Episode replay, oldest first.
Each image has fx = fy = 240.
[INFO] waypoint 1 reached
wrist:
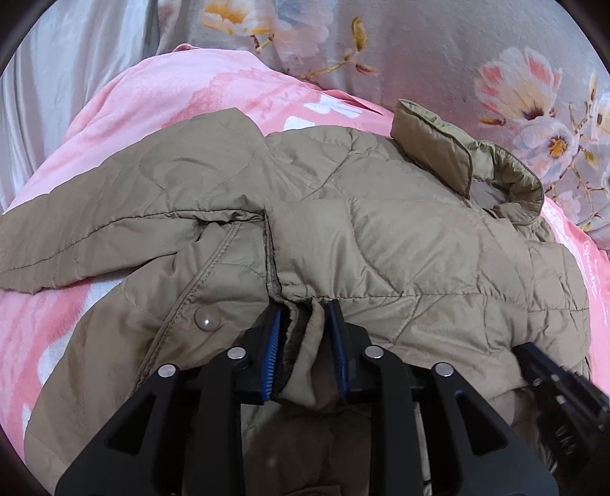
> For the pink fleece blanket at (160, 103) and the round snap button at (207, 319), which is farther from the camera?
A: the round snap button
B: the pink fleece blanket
B
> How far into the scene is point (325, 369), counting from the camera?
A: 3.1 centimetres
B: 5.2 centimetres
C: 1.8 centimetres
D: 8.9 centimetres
D
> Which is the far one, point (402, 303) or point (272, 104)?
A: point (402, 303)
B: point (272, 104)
B
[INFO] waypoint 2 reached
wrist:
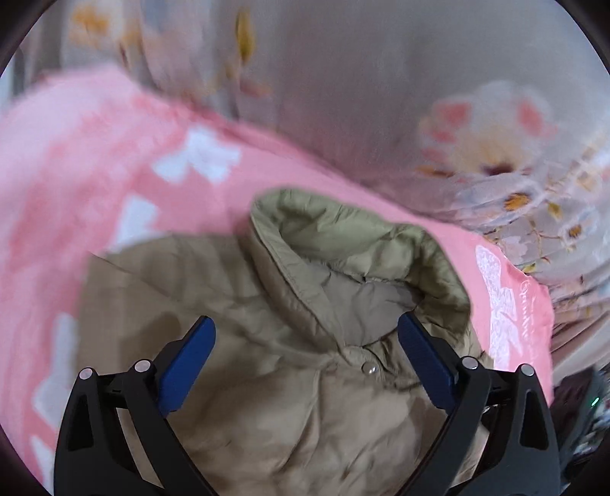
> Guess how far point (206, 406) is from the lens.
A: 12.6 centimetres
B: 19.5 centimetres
A
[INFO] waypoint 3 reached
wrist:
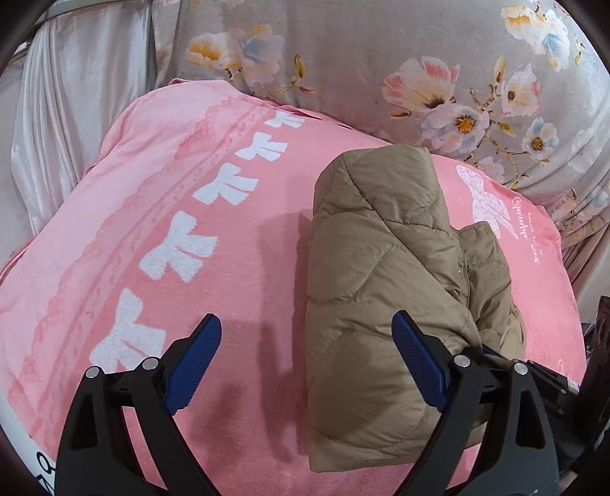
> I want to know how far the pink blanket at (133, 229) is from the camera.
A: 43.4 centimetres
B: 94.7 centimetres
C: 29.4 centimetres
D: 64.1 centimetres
C
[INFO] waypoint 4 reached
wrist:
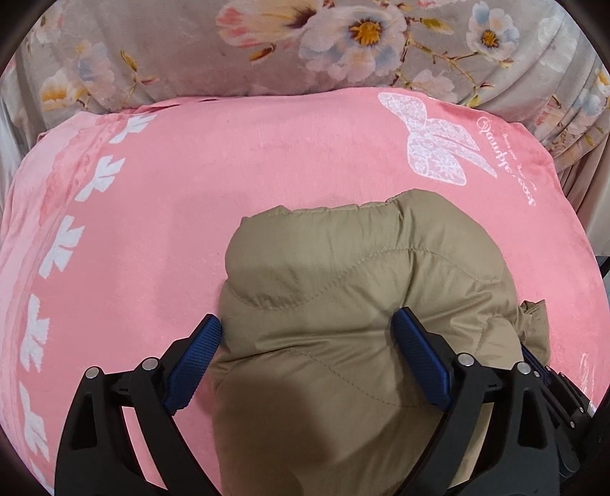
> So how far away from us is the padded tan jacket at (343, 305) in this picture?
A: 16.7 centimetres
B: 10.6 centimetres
B
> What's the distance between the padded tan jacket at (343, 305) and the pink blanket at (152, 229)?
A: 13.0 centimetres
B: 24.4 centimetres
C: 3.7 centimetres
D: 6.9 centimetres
B
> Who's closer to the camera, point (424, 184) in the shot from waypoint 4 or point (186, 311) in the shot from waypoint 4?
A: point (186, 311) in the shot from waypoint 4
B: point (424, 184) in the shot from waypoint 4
A
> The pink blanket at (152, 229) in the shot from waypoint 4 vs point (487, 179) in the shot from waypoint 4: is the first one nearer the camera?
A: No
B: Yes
B
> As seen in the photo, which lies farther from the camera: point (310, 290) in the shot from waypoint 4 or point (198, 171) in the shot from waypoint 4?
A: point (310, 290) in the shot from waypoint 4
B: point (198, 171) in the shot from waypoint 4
B
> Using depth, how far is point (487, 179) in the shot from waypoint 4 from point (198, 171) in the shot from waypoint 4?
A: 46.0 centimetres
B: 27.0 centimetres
A
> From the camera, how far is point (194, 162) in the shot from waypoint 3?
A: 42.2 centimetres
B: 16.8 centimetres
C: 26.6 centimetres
A
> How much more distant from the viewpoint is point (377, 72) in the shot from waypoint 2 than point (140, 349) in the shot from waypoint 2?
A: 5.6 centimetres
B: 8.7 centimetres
A
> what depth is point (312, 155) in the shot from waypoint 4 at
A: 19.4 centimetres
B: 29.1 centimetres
B
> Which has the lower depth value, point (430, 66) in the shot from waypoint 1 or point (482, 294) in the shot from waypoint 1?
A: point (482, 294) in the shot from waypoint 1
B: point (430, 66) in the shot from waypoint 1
A
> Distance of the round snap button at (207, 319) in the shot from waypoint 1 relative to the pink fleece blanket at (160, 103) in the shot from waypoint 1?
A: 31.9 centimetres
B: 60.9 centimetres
A
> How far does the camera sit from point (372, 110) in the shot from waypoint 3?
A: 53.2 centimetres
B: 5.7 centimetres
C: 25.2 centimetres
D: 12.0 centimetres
A
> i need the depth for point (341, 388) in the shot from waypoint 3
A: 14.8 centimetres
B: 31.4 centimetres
A
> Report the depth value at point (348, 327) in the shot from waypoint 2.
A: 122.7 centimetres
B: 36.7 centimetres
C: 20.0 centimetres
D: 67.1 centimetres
C
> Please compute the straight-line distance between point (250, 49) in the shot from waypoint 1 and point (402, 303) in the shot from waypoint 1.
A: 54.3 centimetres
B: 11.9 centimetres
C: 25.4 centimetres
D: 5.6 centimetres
A
